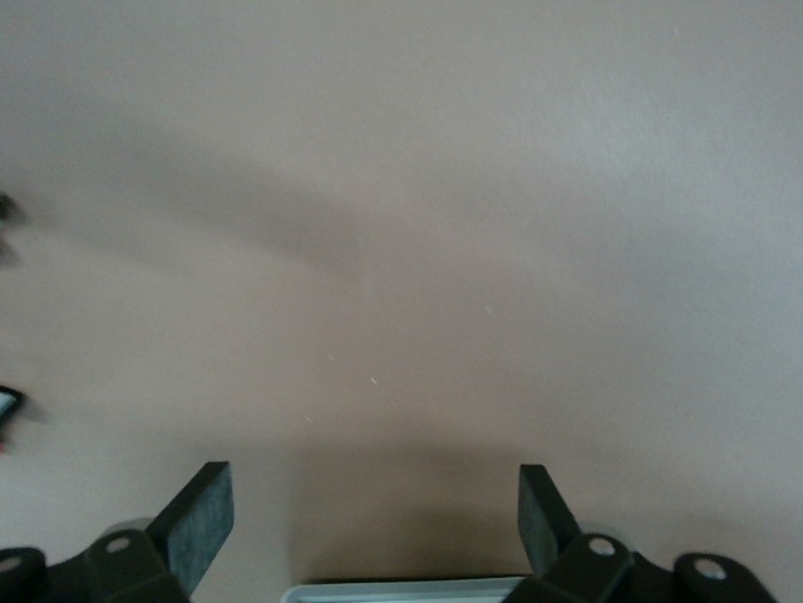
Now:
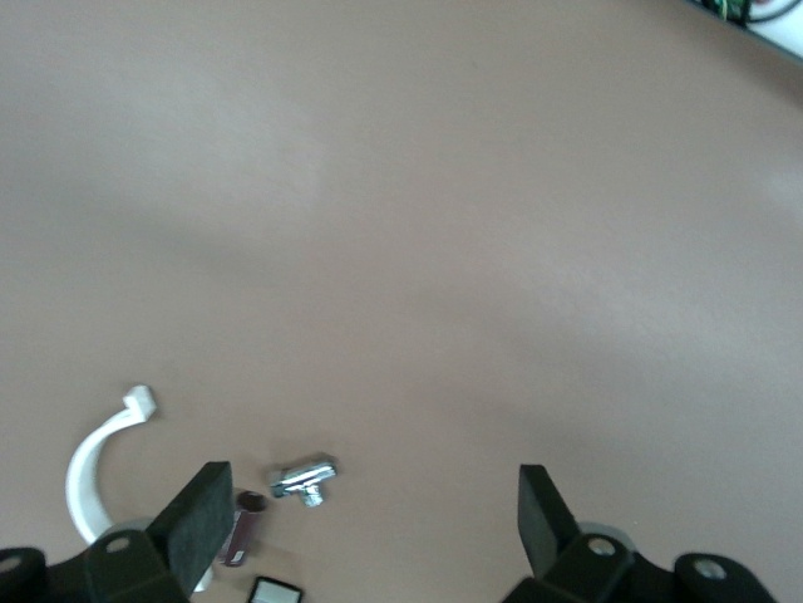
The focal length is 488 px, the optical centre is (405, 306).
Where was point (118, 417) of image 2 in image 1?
out of view
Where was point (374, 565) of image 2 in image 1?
[116, 365]
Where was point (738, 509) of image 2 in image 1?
[643, 296]
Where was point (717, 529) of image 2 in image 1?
[609, 325]
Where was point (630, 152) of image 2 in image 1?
out of view
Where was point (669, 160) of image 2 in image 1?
out of view
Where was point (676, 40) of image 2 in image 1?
out of view
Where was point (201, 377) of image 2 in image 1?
out of view
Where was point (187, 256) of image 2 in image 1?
out of view
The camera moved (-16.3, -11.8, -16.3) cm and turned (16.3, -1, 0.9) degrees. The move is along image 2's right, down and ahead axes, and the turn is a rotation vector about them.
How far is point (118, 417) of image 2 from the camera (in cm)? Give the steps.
Same point in image 1: out of view, so can't triangulate
Depth: about 43.1 cm
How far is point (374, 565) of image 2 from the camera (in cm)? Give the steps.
Same point in image 1: (116, 365)
Lens distortion: small
Without the rotation = (116, 365) rotated by (-16.3, 1, -0.9) degrees = (107, 519)
Disparity in x = 107 - 374 = -267 px
Pixels from centre = 107 - 405 = -298 px
Depth = (focal length * move right - pixels from centre * move ahead) / disparity = (488 * (-16.3) - (-298) * (-16.3)) / (-267) = (-7954.4 - 4857.4) / (-267) = -12811.8 / (-267) = 48.0 cm
